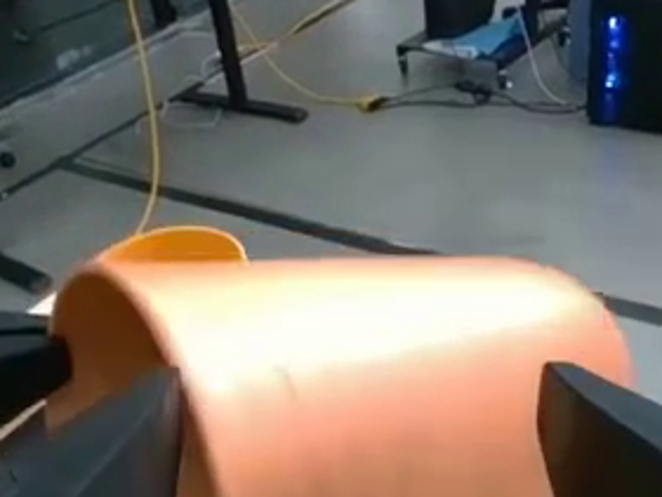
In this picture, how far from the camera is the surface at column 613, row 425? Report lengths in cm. 8.6 cm.
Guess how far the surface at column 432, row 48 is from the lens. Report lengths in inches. 143.9 in.
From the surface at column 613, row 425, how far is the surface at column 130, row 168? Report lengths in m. 3.502 m.
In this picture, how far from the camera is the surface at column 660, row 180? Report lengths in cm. 262.7 cm.
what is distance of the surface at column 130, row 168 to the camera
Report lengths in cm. 343.9 cm.
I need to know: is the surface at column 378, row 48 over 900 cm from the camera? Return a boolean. False
